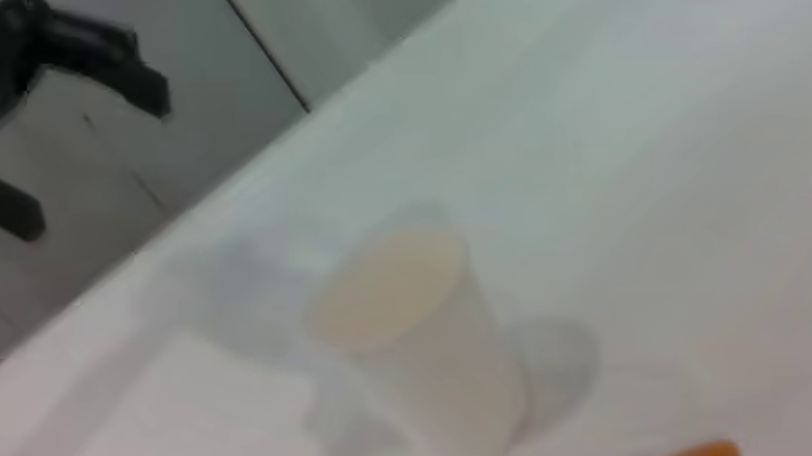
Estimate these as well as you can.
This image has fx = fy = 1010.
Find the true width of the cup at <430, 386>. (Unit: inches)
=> 2.3 inches.
